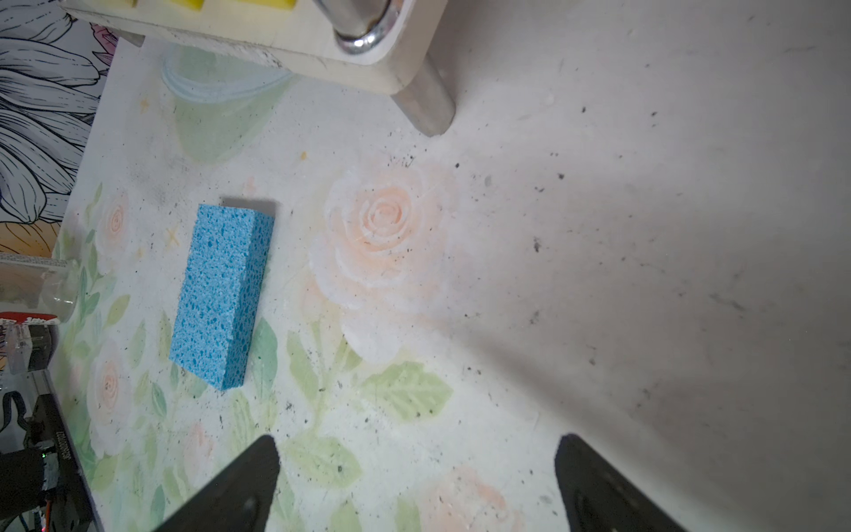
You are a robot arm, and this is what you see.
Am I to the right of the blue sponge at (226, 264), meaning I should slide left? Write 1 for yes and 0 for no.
1

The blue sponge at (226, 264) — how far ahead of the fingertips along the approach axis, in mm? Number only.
140

